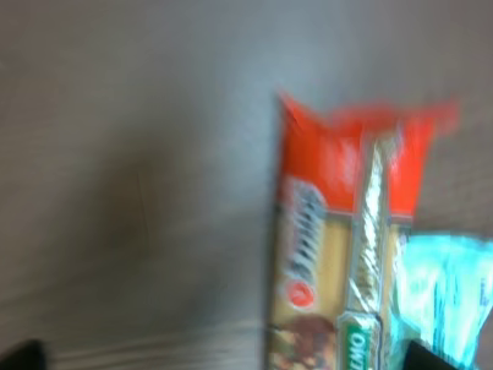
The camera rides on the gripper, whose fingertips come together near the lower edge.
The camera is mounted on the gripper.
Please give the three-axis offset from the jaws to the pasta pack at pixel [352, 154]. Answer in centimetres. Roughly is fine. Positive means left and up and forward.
-7, +2, +12
